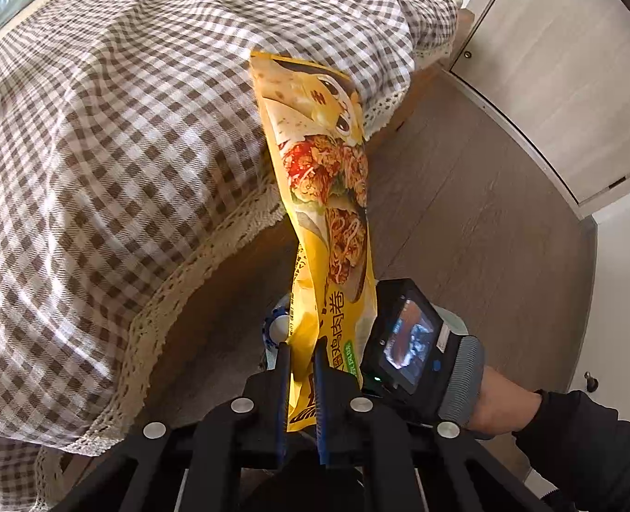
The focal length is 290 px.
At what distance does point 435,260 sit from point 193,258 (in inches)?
23.43

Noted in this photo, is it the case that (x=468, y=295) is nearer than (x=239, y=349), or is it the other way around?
(x=239, y=349)

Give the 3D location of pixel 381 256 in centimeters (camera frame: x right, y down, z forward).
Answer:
(14.5, 0.0, 61.0)

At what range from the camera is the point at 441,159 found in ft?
2.44

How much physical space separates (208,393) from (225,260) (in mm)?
394

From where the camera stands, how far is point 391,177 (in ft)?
2.24

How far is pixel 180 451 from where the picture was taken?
5.6 centimetres

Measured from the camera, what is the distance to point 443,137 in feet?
2.56

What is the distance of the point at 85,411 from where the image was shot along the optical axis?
0.10 metres

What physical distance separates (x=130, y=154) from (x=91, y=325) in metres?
0.08

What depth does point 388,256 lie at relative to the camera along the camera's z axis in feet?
2.01

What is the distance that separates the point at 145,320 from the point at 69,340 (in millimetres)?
54

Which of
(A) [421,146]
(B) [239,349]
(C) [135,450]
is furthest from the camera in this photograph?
(A) [421,146]

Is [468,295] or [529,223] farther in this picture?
[529,223]

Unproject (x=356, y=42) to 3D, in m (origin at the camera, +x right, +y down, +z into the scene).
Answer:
(0.034, -0.165, 0.172)

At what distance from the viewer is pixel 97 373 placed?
105 millimetres

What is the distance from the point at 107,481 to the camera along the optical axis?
0.120 feet

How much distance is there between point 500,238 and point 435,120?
0.43 m

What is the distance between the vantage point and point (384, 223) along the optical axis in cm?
63.7

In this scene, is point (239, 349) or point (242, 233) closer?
point (242, 233)

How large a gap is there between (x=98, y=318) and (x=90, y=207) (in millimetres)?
53

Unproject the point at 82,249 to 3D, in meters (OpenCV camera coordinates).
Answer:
(-0.104, -0.005, 0.097)

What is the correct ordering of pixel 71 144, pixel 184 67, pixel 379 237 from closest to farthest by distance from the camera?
1. pixel 71 144
2. pixel 184 67
3. pixel 379 237
